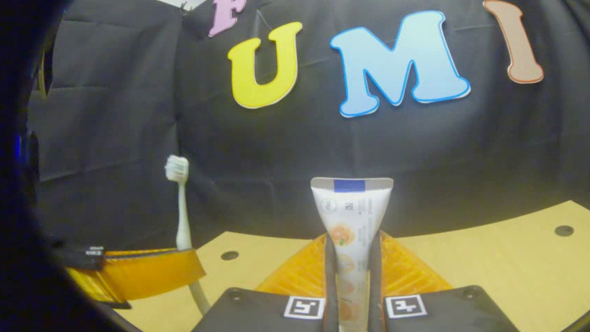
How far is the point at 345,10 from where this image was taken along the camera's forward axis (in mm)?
504

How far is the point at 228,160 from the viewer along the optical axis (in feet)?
2.660

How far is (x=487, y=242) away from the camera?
0.314 m

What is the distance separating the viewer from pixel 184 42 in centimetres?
93.7

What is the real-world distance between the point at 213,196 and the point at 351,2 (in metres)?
0.939

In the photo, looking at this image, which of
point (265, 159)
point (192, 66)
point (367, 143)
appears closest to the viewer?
point (367, 143)

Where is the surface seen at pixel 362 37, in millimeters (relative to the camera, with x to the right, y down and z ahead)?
(163, -398, 493)

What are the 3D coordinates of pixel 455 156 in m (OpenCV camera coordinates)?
(0.374, -0.020, 0.427)

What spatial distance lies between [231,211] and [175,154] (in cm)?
37.5

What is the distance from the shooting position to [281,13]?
622 mm

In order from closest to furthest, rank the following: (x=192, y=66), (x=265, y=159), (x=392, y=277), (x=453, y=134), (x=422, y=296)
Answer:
(x=422, y=296) < (x=392, y=277) < (x=453, y=134) < (x=265, y=159) < (x=192, y=66)

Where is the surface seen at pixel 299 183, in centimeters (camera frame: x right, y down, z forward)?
(1.3, 5.9, 67.0)

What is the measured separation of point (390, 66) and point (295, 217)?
57.7 centimetres

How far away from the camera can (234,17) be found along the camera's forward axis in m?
0.741

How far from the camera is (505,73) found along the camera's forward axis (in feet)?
0.993

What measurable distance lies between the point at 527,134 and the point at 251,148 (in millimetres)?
819

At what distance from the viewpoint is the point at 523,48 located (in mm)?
243

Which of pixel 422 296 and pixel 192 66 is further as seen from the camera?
pixel 192 66

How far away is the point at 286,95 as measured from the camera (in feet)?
2.114

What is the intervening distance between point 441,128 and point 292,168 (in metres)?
0.433

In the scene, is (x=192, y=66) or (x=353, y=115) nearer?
(x=353, y=115)

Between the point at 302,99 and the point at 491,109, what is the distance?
512mm
